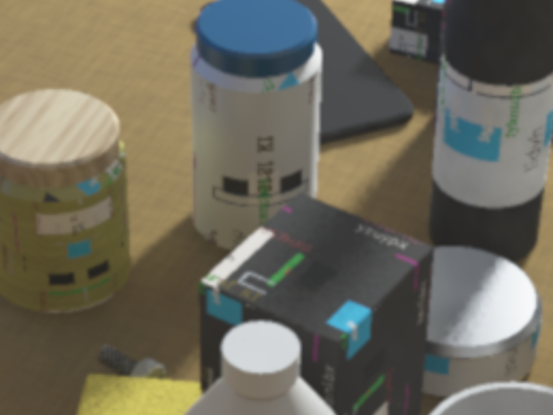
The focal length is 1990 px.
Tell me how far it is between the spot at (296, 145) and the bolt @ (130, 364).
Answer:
The spot at (296, 145) and the bolt @ (130, 364) are 0.146 m apart.
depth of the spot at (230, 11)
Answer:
From the lens, the spot at (230, 11) is about 1.017 m away.
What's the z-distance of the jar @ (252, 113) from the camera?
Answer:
From the lens, the jar @ (252, 113) is about 1.003 m away.
